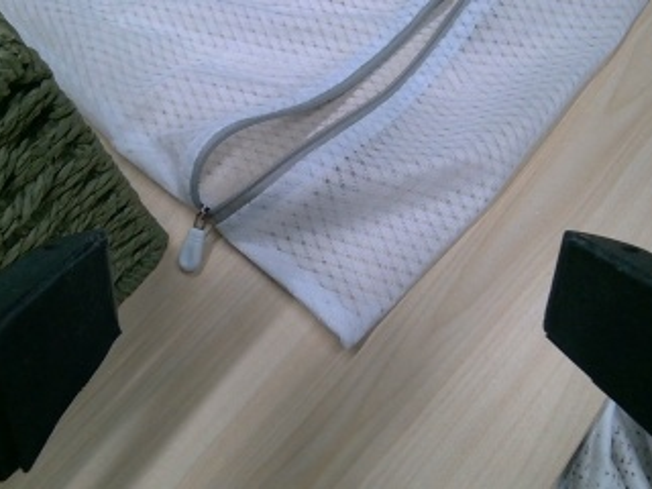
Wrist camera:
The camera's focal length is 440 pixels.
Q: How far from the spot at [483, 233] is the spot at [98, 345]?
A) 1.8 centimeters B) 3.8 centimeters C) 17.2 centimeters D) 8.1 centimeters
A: C) 17.2 centimeters
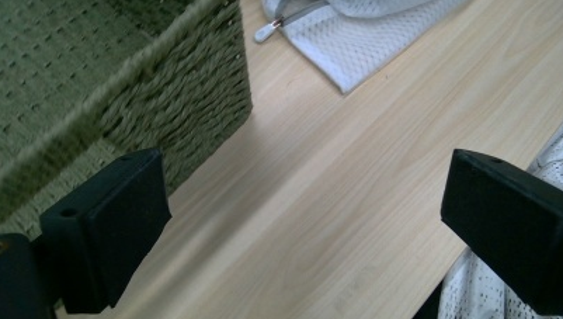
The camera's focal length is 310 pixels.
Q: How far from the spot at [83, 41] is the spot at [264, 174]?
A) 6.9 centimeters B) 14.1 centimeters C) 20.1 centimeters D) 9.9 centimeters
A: C) 20.1 centimeters
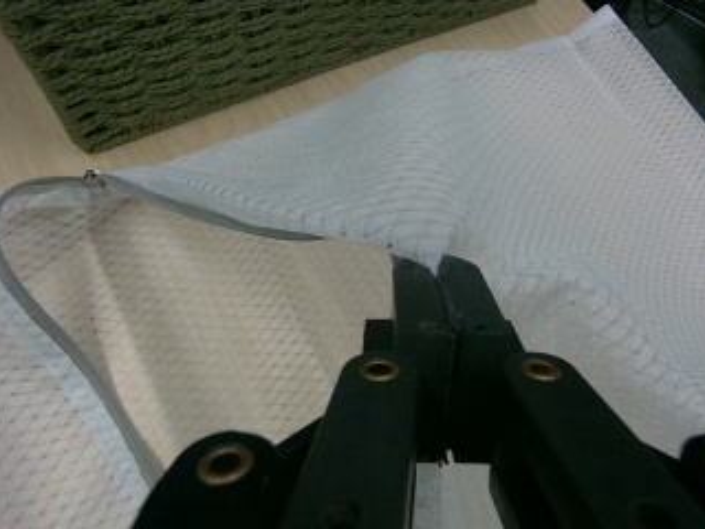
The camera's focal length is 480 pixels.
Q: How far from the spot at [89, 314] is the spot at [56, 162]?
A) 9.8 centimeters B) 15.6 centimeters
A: A) 9.8 centimeters
